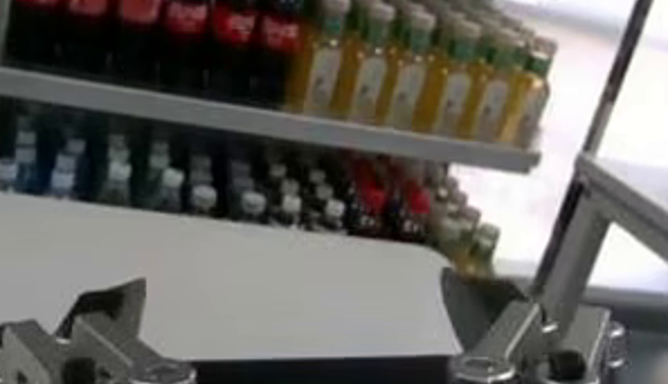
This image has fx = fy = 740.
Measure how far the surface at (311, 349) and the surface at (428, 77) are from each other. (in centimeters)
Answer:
80.5
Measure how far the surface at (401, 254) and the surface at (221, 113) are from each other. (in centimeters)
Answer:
54.7
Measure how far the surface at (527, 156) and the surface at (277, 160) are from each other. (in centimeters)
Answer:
44.3
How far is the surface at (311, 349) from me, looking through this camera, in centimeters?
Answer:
48.1
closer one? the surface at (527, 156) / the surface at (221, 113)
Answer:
surface at (221, 113)
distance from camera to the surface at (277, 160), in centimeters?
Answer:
137.8
